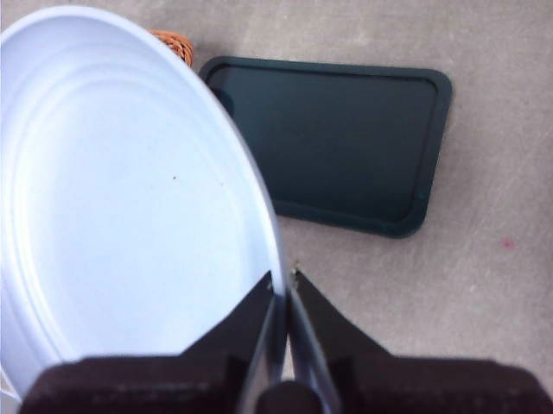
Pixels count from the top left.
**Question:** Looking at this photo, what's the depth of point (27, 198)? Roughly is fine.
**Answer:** Somewhere near 0.20 m.

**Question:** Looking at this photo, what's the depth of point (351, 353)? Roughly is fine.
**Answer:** Somewhere near 0.08 m.

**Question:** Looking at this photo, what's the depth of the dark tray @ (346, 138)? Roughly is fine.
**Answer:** Somewhere near 0.38 m.

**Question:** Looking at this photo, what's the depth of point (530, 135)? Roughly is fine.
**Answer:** Somewhere near 0.33 m.

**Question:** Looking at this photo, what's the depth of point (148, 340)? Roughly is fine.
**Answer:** Somewhere near 0.18 m.

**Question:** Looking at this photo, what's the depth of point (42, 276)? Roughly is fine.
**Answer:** Somewhere near 0.20 m.

